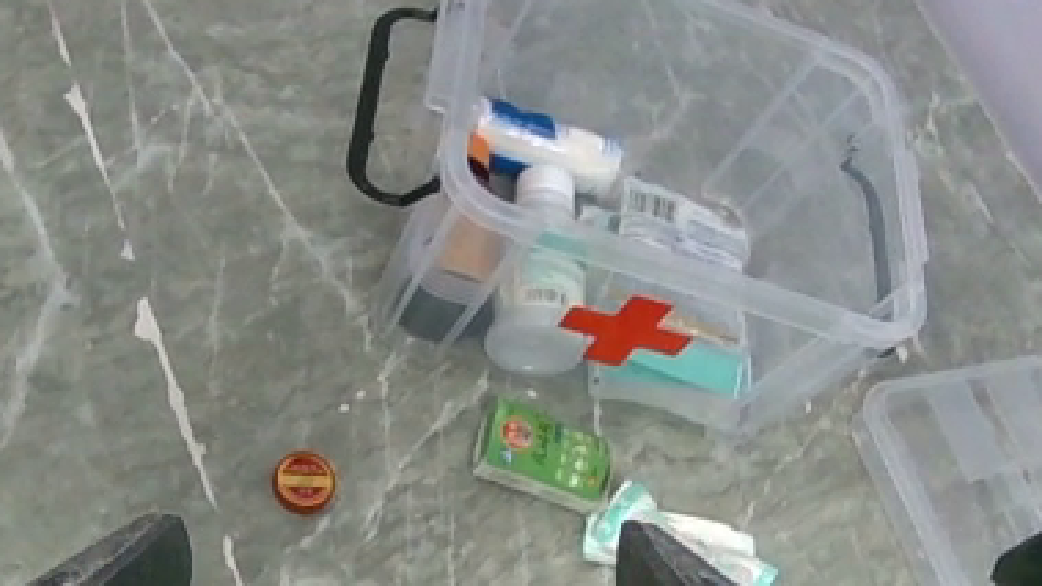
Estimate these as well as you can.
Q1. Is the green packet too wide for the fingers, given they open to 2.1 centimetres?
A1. Yes

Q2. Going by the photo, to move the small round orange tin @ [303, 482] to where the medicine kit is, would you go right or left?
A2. right

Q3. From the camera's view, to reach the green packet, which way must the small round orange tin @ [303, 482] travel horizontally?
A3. right

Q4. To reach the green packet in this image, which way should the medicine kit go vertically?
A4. down

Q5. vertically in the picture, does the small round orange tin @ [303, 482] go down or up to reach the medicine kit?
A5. up

